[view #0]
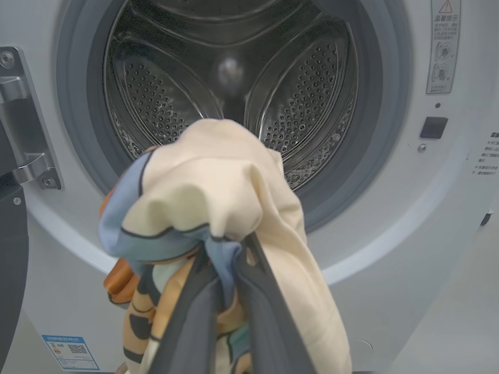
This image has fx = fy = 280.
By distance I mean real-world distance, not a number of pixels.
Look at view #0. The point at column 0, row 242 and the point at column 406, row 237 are 41.0 centimetres apart.
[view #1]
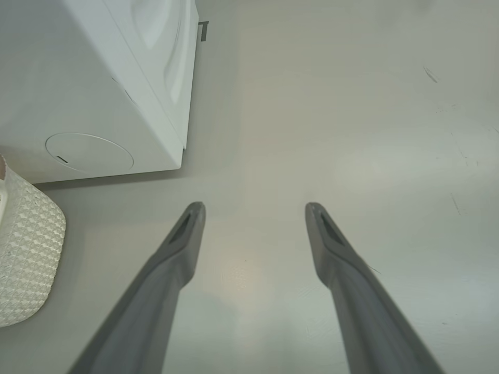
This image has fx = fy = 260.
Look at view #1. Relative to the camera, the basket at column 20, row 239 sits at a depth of 30.2 centimetres.
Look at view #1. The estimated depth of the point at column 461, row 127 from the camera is 42.9 centimetres.
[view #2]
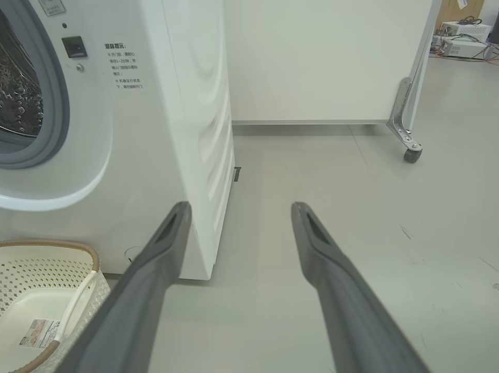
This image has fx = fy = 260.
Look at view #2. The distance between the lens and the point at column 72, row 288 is 51.7 centimetres.
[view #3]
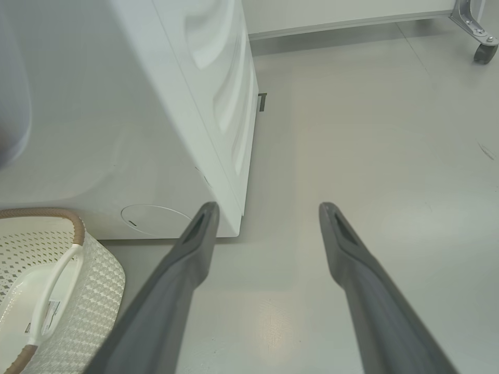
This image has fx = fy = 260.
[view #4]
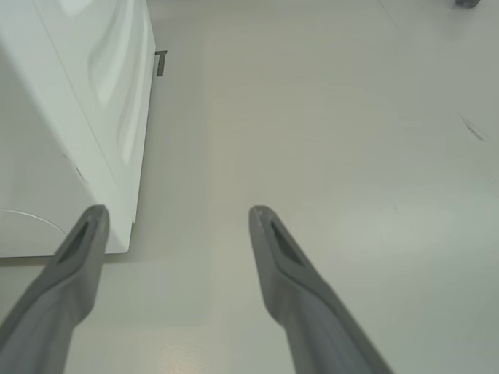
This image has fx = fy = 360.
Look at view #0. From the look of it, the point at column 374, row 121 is 29.5 centimetres from the camera.
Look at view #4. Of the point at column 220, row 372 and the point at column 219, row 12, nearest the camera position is the point at column 220, row 372.
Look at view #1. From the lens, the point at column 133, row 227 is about 40.1 centimetres away.
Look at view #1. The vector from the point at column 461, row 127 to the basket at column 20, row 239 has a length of 67.5 centimetres.
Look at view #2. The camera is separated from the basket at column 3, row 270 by 46.8 centimetres.
